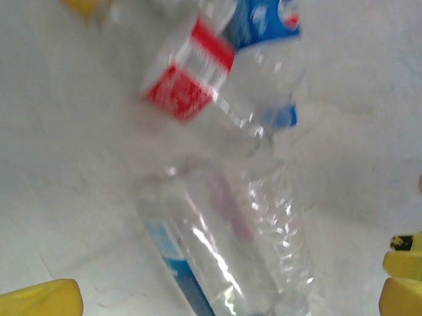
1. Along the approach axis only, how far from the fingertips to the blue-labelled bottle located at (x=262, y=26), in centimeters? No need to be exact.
18
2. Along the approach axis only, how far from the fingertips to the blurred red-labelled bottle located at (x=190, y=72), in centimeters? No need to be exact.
11
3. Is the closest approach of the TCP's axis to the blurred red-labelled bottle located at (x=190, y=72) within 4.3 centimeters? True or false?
false
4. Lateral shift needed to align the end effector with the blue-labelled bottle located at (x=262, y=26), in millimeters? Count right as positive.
+26
